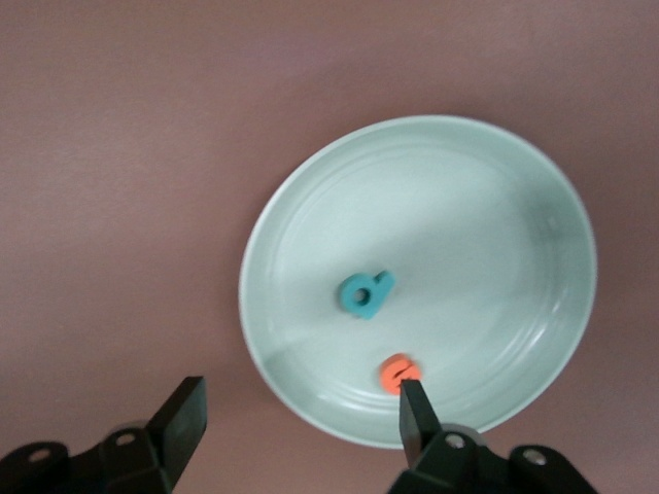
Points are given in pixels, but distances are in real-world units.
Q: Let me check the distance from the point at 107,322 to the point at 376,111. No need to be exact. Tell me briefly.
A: approx 8 in
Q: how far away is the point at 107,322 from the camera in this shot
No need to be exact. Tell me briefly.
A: It's about 10 in away.
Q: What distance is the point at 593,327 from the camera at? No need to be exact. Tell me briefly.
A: About 10 in.
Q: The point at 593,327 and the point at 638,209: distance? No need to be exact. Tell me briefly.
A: Close to 3 in.
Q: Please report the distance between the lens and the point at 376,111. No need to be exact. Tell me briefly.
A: About 8 in from the camera.
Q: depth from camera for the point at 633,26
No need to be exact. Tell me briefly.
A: Looks like 8 in.
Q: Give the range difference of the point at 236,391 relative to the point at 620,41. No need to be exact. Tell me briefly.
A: 2 in more distance.
